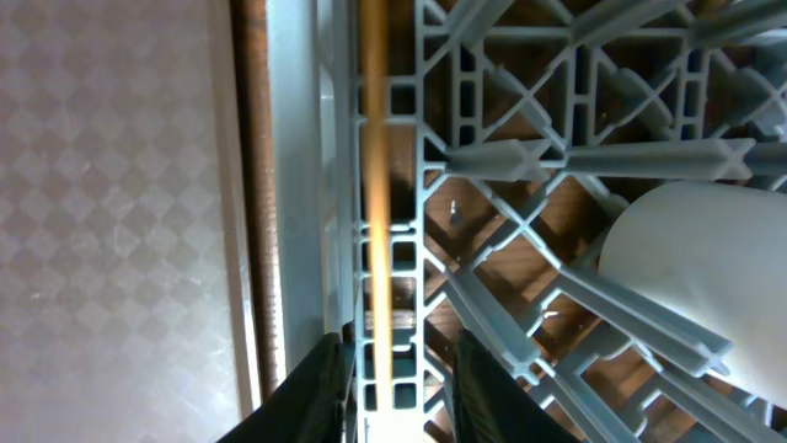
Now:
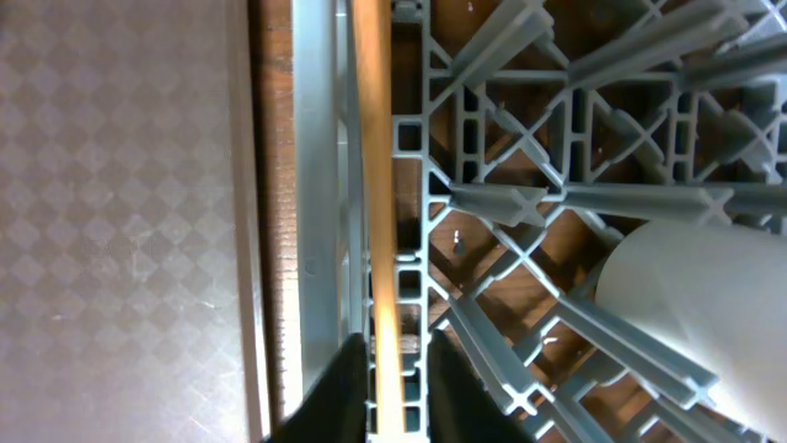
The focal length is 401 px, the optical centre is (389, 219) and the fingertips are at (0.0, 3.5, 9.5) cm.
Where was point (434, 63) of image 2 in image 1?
[428, 19]
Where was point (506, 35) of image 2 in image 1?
out of view
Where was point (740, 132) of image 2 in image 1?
[754, 91]
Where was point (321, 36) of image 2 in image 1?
out of view
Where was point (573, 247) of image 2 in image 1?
[574, 218]
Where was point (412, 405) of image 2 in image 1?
[407, 381]
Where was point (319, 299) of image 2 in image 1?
[302, 270]
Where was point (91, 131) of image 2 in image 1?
[64, 98]
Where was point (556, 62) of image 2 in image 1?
[558, 17]
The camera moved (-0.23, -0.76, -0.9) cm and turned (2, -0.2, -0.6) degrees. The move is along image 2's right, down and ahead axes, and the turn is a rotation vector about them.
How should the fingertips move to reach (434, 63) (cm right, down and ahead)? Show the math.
Match in image 1: (428, 19)
Lens distortion: small
Corrected for the turn = (428, 19) rotated by (-2, 0.2, 0.6) degrees = (431, 37)
Disparity in y = 37 - 63 = -26 px
Pixels from centre = 37 - 219 = -182 px
Depth = (focal length × move down - pixels from centre × move ahead) / disparity = (401 × (-0.76) - (-182) × (-0.9)) / (-26) = (-304.76 - 163.8) / (-26) = -468.56 / (-26) = 18.0 cm
Right of the camera = (x - centre x) × depth / focal length = (434 - 389) × 18.0 / 401 = 2.0 cm
Down from the camera = (y - centre y) × depth / focal length = (63 - 219) × 18.0 / 401 = -7.0 cm
Offset = (right, down, depth) - fingertips = (2.0, -7.0, 18.0) - (0.0, 3.5, 9.5) = (2.0, -10.5, 8.5) cm
Between the fingers? no
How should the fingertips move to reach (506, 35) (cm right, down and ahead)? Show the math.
Match in image 1: out of view, so can't triangulate
Estimated depth ≈ 11.1 cm
Right of the camera = (x - centre x) × depth / focal length = (506 - 389) × 11.1 / 401 = 3.2 cm
Down from the camera = (y - centre y) × depth / focal length = (35 - 219) × 11.1 / 401 = -5.1 cm
Offset = (right, down, depth) - fingertips = (3.2, -5.1, 11.1) - (0.0, 3.5, 9.5) = (3.2, -8.6, 1.6) cm
Between the fingers? no
